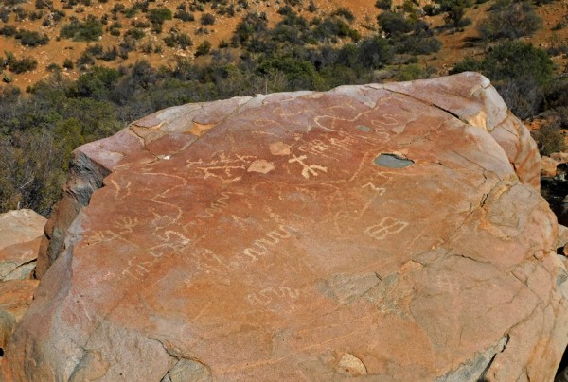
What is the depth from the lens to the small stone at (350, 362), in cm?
284.0
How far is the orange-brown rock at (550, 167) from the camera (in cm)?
853.9
